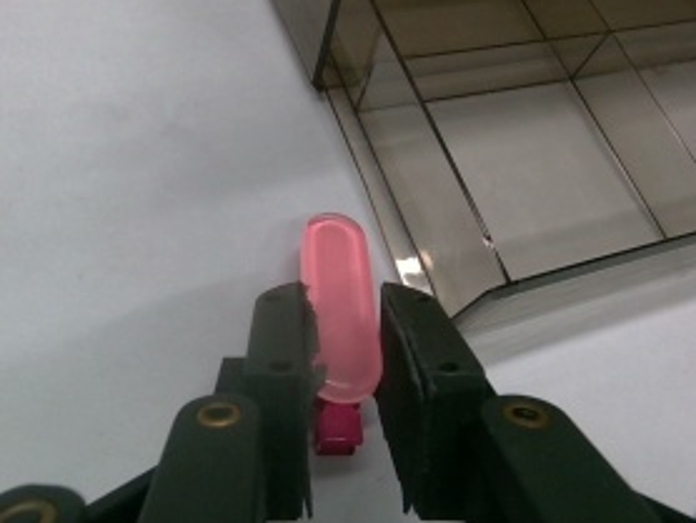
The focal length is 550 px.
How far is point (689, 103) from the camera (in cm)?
17.3
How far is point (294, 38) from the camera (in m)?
0.155
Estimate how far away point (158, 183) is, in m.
0.133
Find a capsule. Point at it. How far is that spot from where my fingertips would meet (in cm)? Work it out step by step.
Where the fingertips would meet: pixel (337, 331), depth ≈ 11.4 cm
Capsule: pixel (341, 301), depth ≈ 9.5 cm
Forward = object depth − fingertip depth = 9.5 − 11.4 = -1.9 cm
Right of the fingertips ≈ -0.1 cm
Down from the fingertips ≈ -0.6 cm
Straight-line distance = √(forward² + right² + down²) = √((-1.9)² + (-0.1)² + (-0.6)²) = 2.0 cm
